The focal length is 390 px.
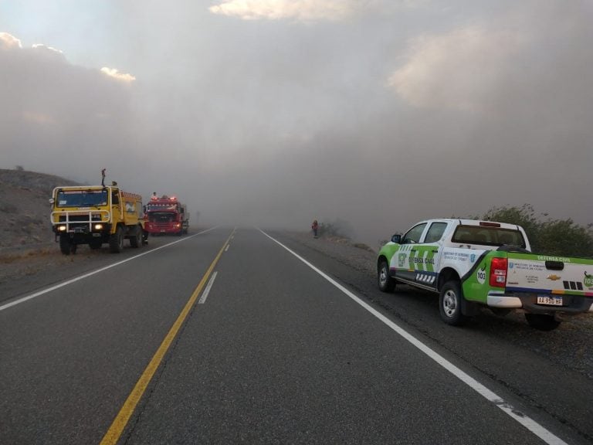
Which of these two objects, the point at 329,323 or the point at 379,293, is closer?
the point at 329,323

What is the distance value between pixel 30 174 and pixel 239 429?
2857 inches

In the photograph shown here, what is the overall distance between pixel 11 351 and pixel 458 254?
6535 mm

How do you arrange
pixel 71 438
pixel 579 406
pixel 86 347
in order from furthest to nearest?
pixel 86 347 → pixel 579 406 → pixel 71 438

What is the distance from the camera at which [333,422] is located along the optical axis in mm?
3248

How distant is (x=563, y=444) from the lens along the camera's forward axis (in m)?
2.99

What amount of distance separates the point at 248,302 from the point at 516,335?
4693 millimetres

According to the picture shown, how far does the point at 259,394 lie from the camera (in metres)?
3.74

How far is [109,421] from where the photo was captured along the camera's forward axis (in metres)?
3.20

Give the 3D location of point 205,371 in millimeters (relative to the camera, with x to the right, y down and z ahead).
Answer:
(-1007, 1637, 4285)

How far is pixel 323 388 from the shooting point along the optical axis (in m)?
3.88

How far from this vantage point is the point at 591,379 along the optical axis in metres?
4.38

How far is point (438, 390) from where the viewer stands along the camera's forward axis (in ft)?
12.8

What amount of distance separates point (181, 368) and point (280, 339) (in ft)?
4.95

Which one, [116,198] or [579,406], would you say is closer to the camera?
[579,406]

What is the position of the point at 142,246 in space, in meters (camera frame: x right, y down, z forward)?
(-8.41, 1.33, 21.25)

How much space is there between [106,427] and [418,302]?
6.62m

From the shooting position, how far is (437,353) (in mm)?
4996

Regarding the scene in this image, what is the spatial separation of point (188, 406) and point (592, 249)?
18369 mm

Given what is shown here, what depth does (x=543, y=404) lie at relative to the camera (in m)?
3.66

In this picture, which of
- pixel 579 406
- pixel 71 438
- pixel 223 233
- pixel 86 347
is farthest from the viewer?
pixel 223 233

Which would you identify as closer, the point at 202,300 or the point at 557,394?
the point at 557,394

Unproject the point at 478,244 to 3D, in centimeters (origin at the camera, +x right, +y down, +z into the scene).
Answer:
(345, 42, 738)
